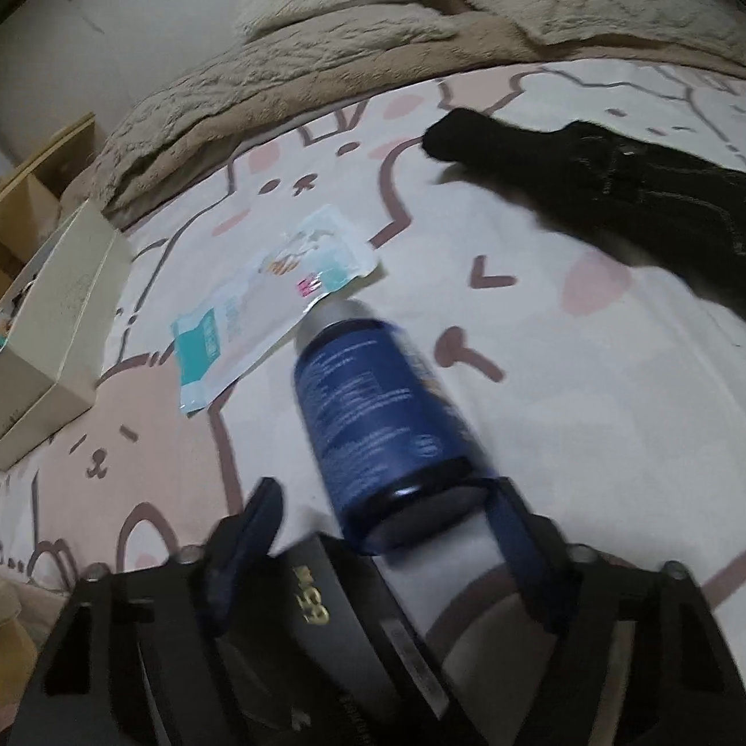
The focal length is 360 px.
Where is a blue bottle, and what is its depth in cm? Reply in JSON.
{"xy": [403, 469], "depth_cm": 9.0}
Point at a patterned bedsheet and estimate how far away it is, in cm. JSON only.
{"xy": [643, 417], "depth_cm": 10.5}
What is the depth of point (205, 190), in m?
0.37
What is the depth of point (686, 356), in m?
0.10
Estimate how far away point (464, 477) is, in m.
0.09
